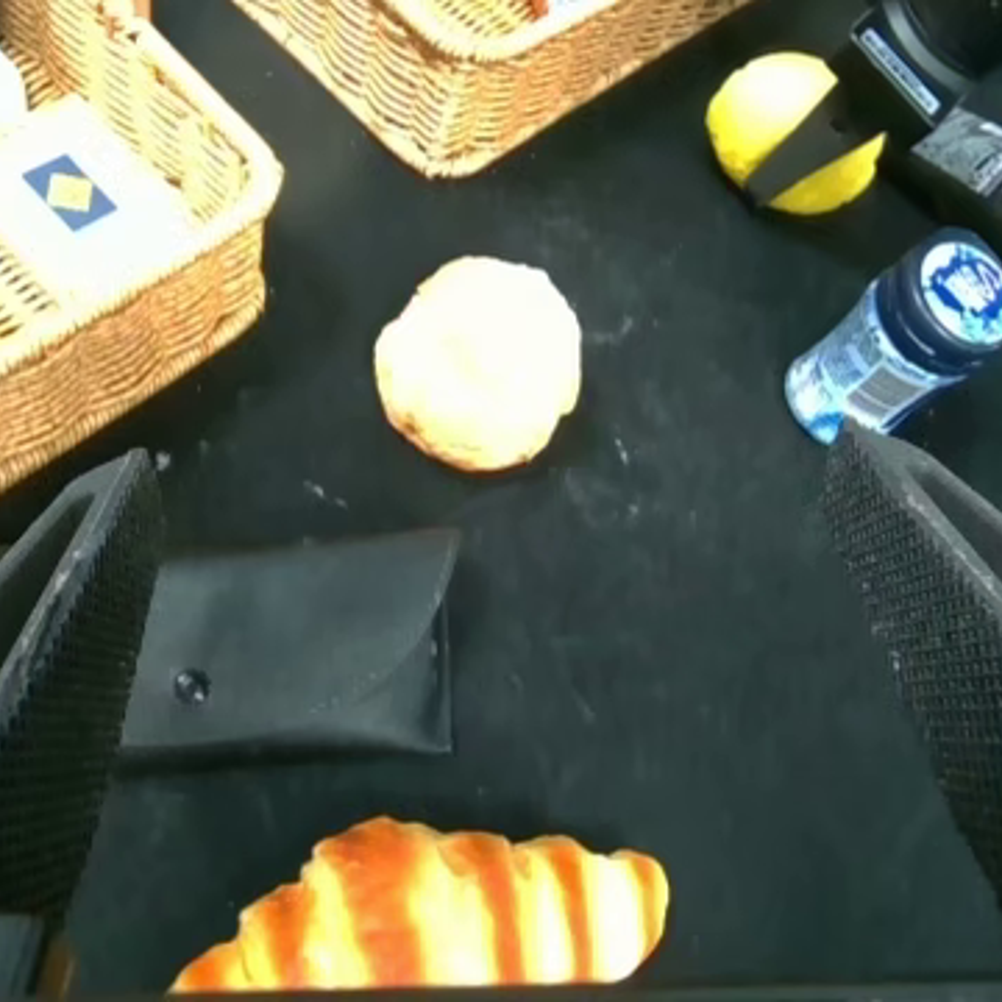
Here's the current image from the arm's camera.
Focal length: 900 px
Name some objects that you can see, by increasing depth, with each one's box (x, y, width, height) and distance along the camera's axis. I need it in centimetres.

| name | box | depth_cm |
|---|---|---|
| croissant | [173, 818, 495, 173] | 23.5 |
| round bread bun | [376, 256, 206, 217] | 31.3 |
| wicker basket | [237, 0, 509, 175] | 36.5 |
| yellow lemon | [707, 53, 178, 161] | 41.0 |

